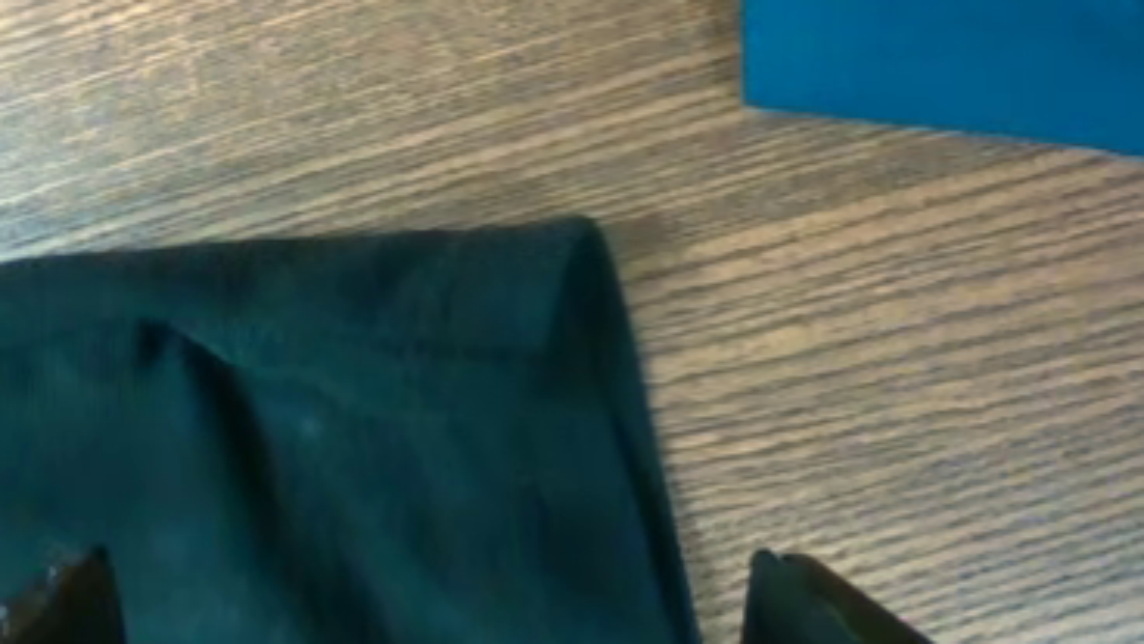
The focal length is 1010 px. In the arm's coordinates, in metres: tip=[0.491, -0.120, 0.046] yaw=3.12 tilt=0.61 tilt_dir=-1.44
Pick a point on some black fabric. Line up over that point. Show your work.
Black fabric: pixel (331, 427)
Spot straight below the gripper: (496, 529)
Error right in the image ≈ -0.024 m
Error up in the image ≈ 0.014 m
Image right, in the arm's axes = (cos(yaw), sin(yaw)) = (cos(3.12), sin(3.12)) = (-1.000, 0.022)
Image up, in the arm's axes = (-sin(yaw), cos(yaw)) = (-0.022, -1.000)
Move = error right × image right + error up × image up = -0.024 × (-1.000, 0.022) + 0.014 × (-0.022, -1.000) = (0.024, -0.015) m
Goal = tip + move = (0.491, -0.120) + (0.024, -0.015) = (0.515, -0.135) m
Distance to move = √(0.024² + (-0.015)²) = 0.028 m
Lined up to begin with (within 0.02 m)? 0.028 ≥ 0.02, so no
